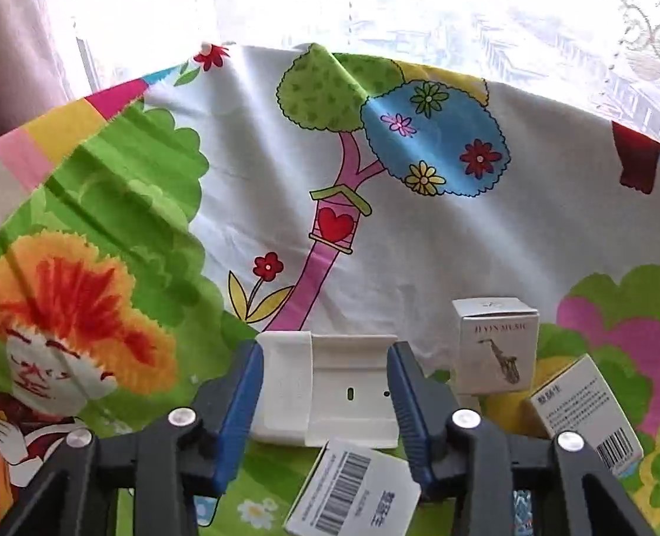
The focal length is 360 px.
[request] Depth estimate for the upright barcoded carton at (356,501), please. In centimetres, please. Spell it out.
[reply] ten centimetres
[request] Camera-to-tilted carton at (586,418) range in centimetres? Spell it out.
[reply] thirteen centimetres
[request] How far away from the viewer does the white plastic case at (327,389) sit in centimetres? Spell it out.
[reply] twenty centimetres
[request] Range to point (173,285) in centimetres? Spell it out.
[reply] nineteen centimetres
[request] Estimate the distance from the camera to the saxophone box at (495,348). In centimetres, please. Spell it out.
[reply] sixteen centimetres
